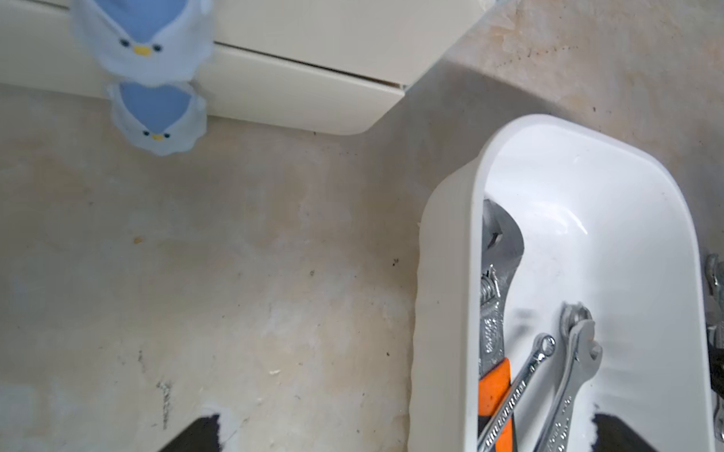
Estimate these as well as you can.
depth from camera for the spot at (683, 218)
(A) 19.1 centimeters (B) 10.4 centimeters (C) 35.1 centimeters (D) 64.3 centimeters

(A)

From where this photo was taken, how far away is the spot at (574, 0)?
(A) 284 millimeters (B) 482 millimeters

(A)

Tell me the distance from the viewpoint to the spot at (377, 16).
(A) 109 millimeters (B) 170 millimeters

(A)

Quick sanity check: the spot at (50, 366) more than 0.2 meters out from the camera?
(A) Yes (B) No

(B)

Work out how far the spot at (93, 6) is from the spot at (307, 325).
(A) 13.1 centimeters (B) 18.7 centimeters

(A)

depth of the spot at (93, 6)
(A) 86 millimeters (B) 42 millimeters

(A)

